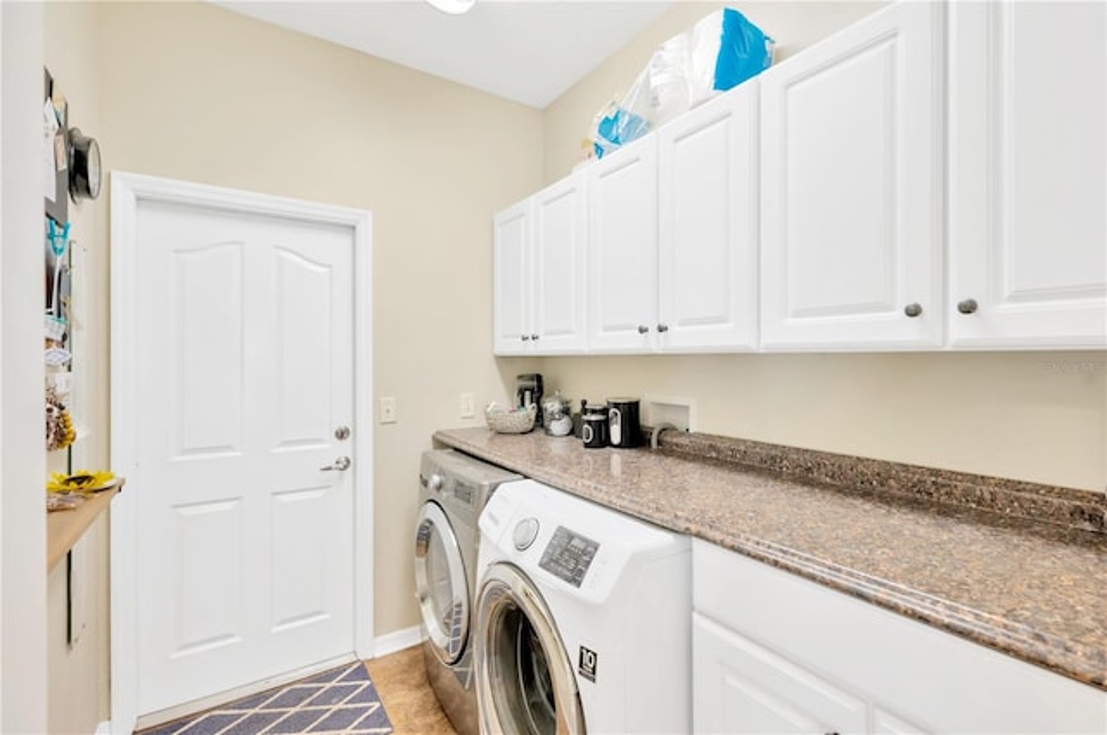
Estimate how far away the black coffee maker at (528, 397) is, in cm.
267.4
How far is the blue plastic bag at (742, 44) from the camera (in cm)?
152.0
